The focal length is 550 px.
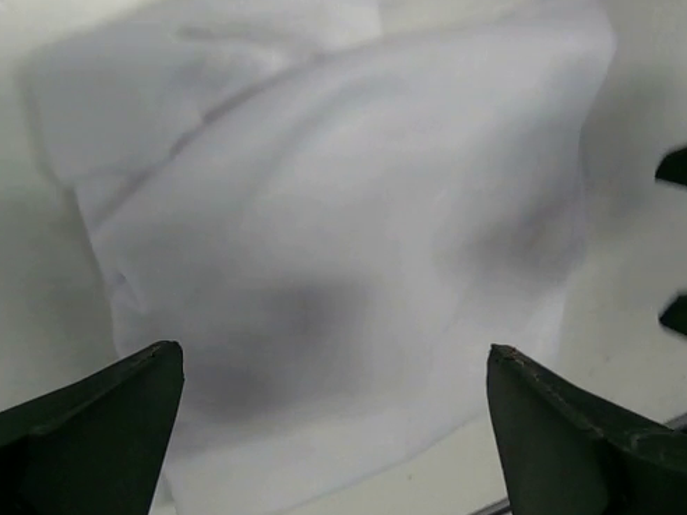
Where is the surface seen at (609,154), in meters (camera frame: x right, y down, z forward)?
(0.150, -0.058, 0.310)

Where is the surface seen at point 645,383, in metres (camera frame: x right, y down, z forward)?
(0.247, 0.103, 0.436)

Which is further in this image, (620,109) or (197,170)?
(620,109)

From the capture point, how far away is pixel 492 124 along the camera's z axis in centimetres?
26.5

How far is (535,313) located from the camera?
13.23 inches

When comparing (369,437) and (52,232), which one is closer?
(52,232)

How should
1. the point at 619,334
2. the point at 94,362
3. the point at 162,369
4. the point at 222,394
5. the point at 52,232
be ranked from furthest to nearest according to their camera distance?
1. the point at 619,334
2. the point at 222,394
3. the point at 94,362
4. the point at 52,232
5. the point at 162,369

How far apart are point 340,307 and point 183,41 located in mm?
135

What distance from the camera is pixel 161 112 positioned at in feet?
0.65

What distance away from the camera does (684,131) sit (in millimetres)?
332

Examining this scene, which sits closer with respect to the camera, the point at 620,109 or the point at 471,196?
the point at 471,196

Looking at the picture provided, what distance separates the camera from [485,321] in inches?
12.57

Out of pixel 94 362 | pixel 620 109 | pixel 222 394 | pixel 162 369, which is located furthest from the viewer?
pixel 620 109

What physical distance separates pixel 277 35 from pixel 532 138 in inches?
5.61

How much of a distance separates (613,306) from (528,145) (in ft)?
0.52

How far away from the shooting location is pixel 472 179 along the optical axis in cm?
27.3

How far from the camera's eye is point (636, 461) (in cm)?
6.8

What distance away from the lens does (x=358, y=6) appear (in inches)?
8.49

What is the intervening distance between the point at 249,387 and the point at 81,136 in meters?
0.13

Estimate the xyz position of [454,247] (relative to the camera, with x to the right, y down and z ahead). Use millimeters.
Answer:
(58, -5, 285)

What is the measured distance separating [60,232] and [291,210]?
89mm

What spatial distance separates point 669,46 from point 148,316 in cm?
30.0

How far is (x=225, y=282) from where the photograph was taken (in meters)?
0.23
